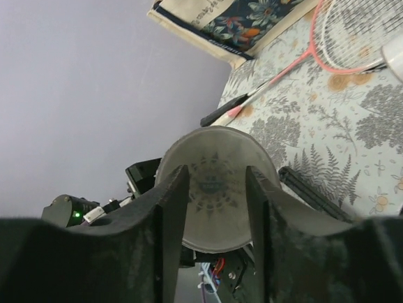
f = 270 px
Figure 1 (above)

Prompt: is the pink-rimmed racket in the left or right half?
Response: right

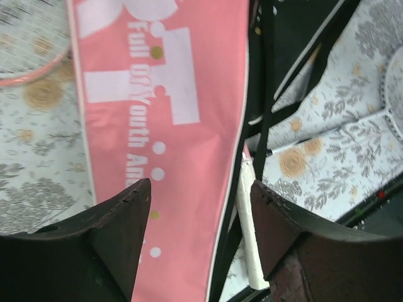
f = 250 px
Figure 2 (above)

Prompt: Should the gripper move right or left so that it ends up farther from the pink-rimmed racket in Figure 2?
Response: right

